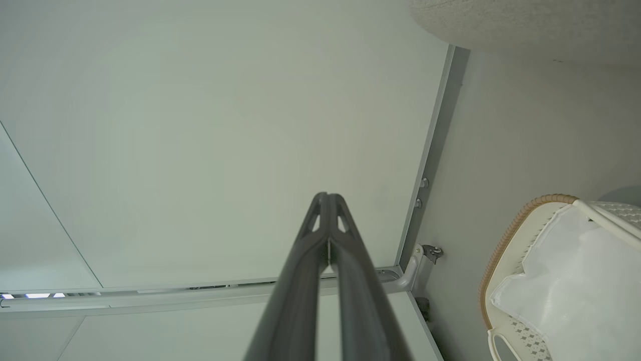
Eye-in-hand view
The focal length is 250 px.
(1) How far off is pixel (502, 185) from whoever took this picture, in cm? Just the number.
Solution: 56.2
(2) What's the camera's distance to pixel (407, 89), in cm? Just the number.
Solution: 66.2
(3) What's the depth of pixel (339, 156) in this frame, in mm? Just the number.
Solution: 742
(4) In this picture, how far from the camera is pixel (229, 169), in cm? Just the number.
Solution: 72.2
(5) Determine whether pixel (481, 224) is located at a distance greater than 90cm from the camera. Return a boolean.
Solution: false
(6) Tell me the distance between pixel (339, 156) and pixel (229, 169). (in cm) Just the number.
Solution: 32.7
